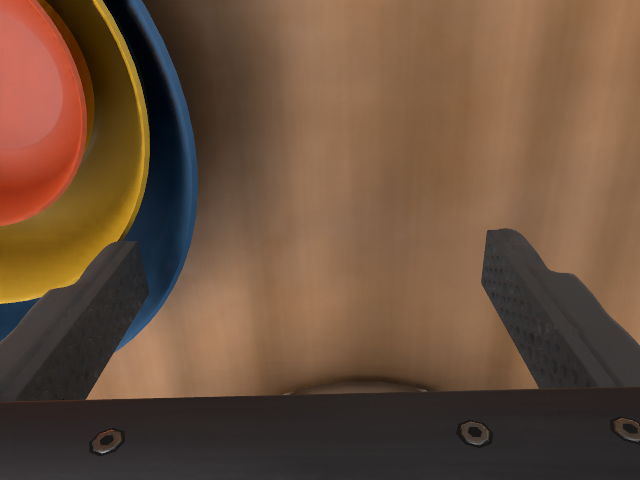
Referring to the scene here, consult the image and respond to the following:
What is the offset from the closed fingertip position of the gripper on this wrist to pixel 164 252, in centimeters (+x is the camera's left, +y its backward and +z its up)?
(5.3, -1.5, 0.3)

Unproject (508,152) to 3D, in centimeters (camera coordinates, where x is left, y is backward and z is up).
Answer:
(-7.6, -20.2, 3.5)

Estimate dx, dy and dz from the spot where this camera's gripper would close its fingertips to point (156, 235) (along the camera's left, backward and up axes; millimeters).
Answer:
(60, -29, 9)

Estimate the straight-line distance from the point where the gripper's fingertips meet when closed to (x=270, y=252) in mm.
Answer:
62

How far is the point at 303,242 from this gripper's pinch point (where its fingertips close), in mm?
57

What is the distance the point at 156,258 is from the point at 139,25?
79 millimetres

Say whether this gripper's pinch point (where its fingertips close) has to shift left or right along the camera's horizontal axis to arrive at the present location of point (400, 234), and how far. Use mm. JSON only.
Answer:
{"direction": "right", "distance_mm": 38}

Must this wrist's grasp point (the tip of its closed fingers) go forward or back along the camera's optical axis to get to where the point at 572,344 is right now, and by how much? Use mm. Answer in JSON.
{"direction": "back", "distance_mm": 59}

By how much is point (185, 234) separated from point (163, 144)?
4.5 cm

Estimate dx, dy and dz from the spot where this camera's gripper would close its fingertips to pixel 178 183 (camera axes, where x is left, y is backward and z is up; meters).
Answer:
(0.047, -0.012, 0.027)

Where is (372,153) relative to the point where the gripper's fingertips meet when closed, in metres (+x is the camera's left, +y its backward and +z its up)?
(-0.024, -0.039, 0.042)

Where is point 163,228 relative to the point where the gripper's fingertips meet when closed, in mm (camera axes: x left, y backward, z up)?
(56, -24, 12)

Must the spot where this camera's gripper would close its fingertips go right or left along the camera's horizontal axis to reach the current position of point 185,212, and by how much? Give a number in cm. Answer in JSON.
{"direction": "left", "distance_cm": 4.0}

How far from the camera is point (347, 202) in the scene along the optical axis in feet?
0.70

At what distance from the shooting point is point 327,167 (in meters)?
0.21

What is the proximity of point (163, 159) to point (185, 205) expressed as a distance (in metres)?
0.04

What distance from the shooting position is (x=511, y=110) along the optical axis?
0.641 ft

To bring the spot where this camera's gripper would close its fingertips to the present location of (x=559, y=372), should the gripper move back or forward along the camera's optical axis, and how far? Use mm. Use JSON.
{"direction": "back", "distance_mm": 56}

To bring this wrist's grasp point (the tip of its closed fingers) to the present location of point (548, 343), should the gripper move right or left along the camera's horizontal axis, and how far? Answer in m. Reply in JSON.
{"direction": "right", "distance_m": 0.054}

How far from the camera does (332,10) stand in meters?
0.18
